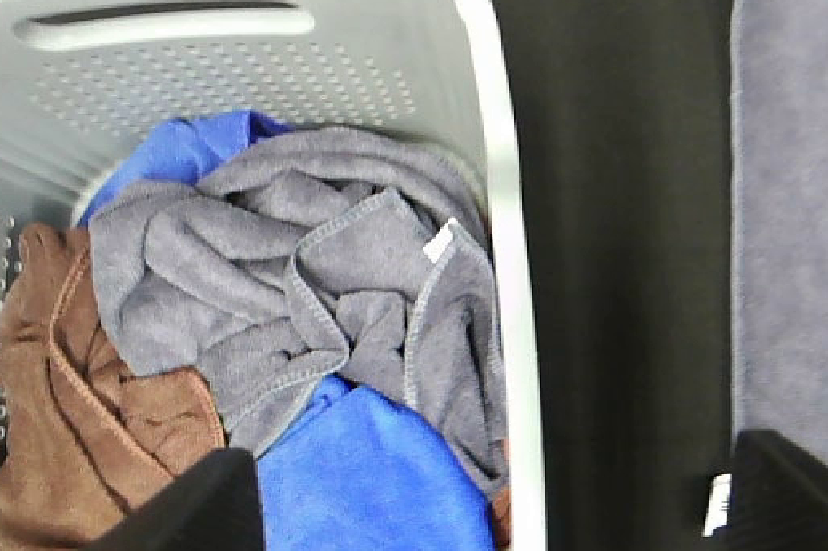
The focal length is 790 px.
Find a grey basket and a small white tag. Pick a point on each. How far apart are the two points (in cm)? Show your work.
Grey basket: pixel (372, 34), depth: about 32.0 cm
Small white tag: pixel (715, 498), depth: about 41.1 cm
Gap in the image plane: about 26.7 cm
Depth gap = 41.1 - 32.0 = 9.1 cm
Total distance = sqrt(gap in the image plane^2 + depth gap^2) = sqrt(26.7^2 + 9.1^2) = 28.2 cm
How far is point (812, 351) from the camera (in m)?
0.42
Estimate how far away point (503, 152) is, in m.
0.26
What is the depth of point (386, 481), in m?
0.37
